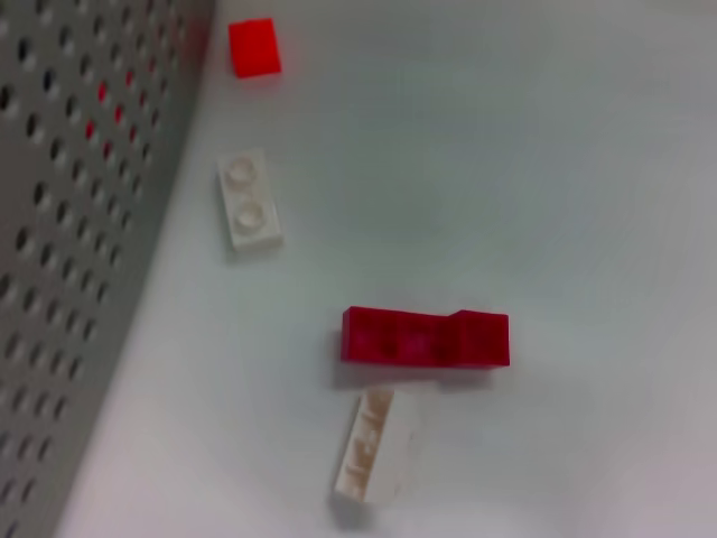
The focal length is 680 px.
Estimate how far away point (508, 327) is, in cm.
20.5
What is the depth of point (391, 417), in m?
0.195
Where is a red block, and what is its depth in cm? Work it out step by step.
Position in the image: (252, 38)
Edge pixels: (231, 51), (277, 44)
Size in the image = sqrt((277 - 231)^2 + (51 - 44)^2) = 47 px
Physical size: about 1.6 cm
Distance from the camera = focal length * physical size / size in the image = 680 * 1.6 / 47 = 23.1 cm
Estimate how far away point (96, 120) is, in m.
0.160
